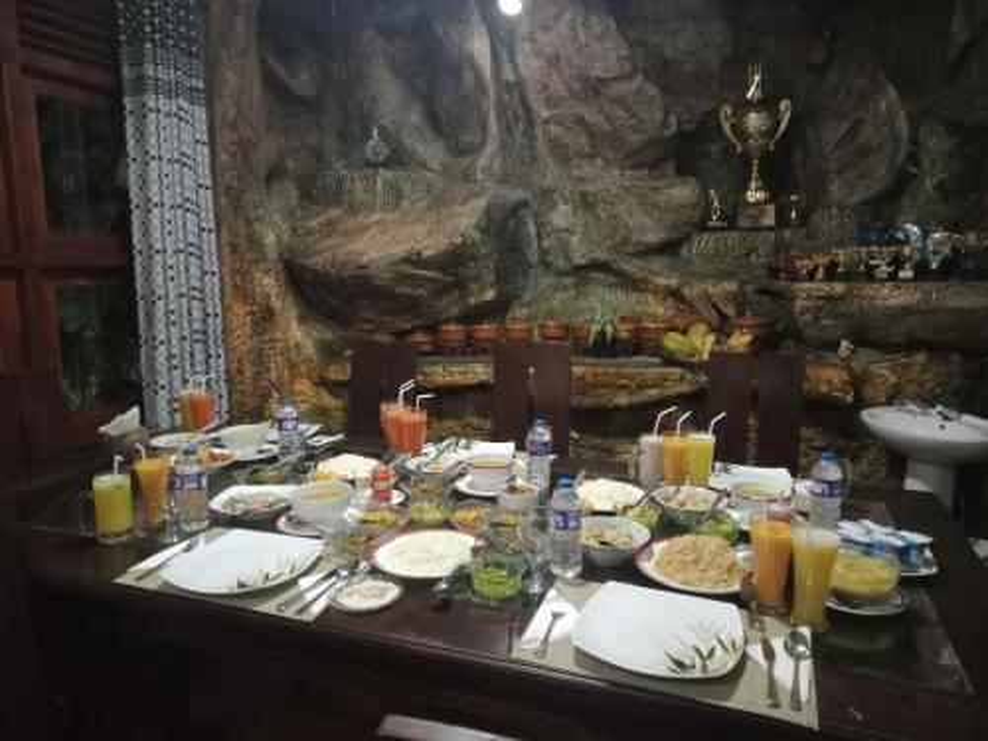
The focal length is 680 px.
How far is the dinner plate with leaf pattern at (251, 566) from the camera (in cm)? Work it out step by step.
Edges: (166, 562), (315, 562)
True span ≈ 29.5 cm
Span in pixels = 315 − 166 = 149 px
Distance = focal length × true span ÷ span in pixels = 680 × 29.5 ÷ 149 = 134.6 cm
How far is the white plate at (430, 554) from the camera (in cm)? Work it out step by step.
Edges: (372, 555), (472, 554)
True span ≈ 20.2 cm
Span in pixels = √((472 − 372)² + (555 − 554)²) = 100 px
Distance = focal length × true span ÷ span in pixels = 680 × 20.2 ÷ 100 = 137.4 cm
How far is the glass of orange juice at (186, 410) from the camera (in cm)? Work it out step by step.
Edges: (183, 388), (189, 431)
True span ≈ 14.2 cm
Span in pixels = √((189 − 183)² + (431 − 388)²) = 43 px
Distance = focal length × true span ÷ span in pixels = 680 × 14.2 ÷ 43 = 224.6 cm
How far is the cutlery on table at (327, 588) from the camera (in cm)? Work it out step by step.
Edges: (290, 609), (369, 560)
True span ≈ 17.6 cm
Span in pixels = √((369 − 290)² + (609 − 560)²) = 93 px
Distance = focal length × true span ÷ span in pixels = 680 × 17.6 ÷ 93 = 128.7 cm
